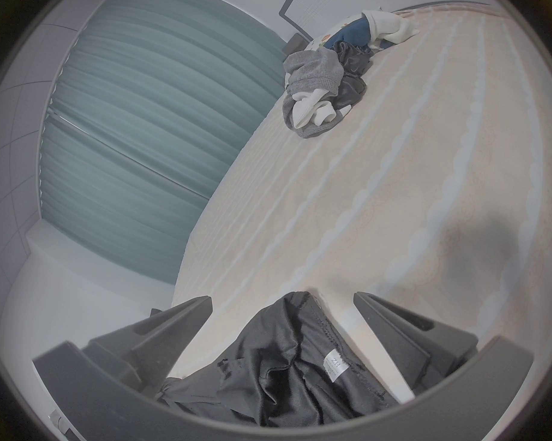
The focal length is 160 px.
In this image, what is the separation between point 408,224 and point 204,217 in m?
1.186

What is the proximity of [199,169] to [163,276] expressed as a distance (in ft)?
5.655

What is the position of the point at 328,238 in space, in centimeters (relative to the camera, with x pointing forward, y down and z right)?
(17.3, 2.1, 6.0)

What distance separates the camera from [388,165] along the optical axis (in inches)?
5.61

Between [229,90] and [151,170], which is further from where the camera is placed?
[151,170]

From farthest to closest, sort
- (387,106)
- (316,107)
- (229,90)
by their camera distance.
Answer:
(229,90) → (316,107) → (387,106)

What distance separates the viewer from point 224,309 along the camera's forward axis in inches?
11.39

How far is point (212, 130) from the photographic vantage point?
122.7 cm

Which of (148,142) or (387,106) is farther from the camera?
(148,142)

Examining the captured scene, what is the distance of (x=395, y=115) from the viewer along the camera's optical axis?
0.152 meters

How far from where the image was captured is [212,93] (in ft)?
3.456

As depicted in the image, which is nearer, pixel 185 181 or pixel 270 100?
pixel 270 100

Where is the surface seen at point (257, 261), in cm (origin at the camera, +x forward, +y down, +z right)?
(26.7, 7.2, -3.2)

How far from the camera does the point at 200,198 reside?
1541mm

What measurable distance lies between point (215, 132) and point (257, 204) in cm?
126.0

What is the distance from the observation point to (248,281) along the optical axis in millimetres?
262

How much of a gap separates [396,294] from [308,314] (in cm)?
8.4

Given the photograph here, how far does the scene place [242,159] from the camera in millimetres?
887

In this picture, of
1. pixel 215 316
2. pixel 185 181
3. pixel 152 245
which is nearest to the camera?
pixel 215 316

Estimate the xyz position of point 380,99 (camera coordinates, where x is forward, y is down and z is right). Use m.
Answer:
(0.183, -0.197, 0.170)

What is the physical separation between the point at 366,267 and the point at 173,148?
166.1 cm

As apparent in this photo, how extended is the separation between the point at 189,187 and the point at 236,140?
661 millimetres

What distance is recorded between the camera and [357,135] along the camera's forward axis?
19.9 cm
